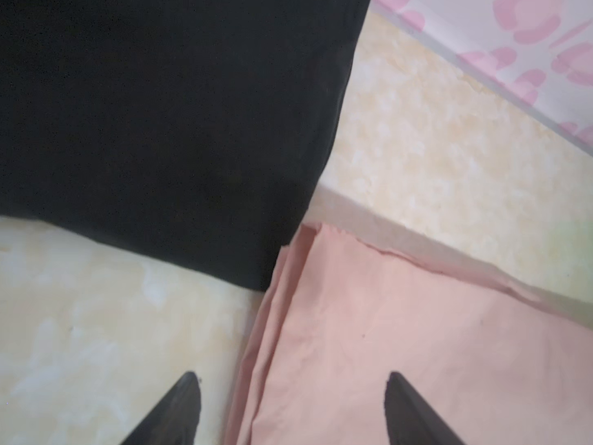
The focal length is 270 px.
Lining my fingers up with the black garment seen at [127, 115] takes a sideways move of 89 millimeters to the left.
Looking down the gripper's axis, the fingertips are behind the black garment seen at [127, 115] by 104 millimeters.
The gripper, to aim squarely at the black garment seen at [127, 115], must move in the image up.
